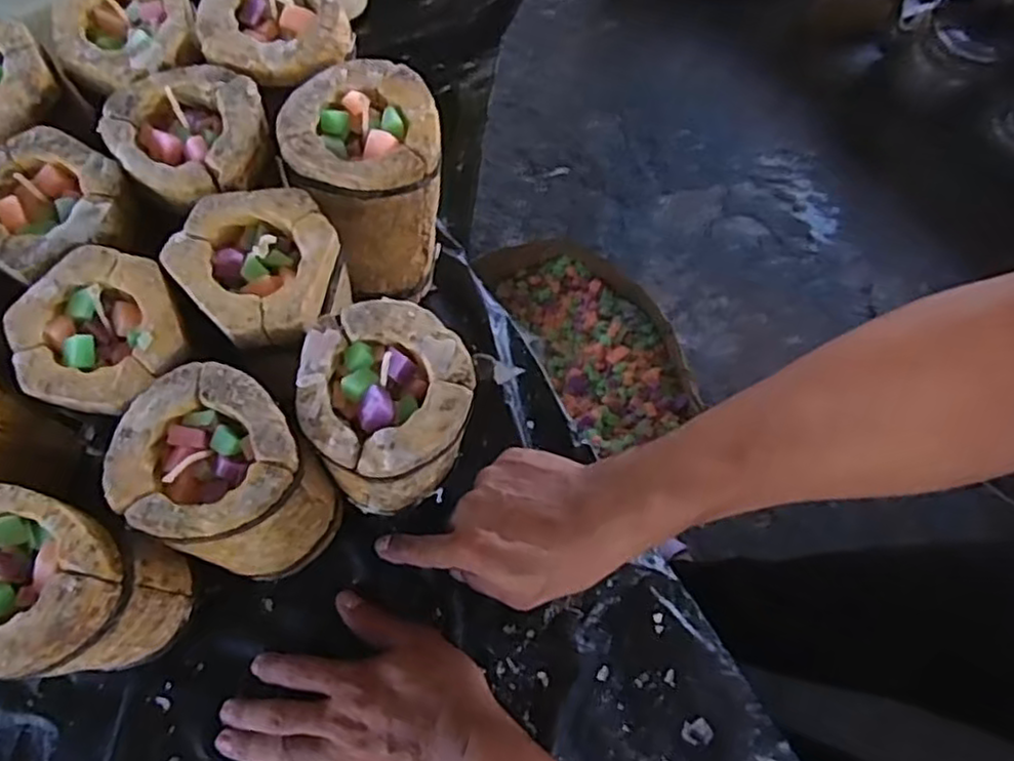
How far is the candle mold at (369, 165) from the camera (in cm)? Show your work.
Endpoints: (358, 58), (358, 297)
True span ≈ 15.9 cm
Apparent span = 297 - 58 = 239 px
Focal length ≈ 710 px
Distance = focal length · true span / apparent span = 710 · 15.9 / 239 = 47.2 cm
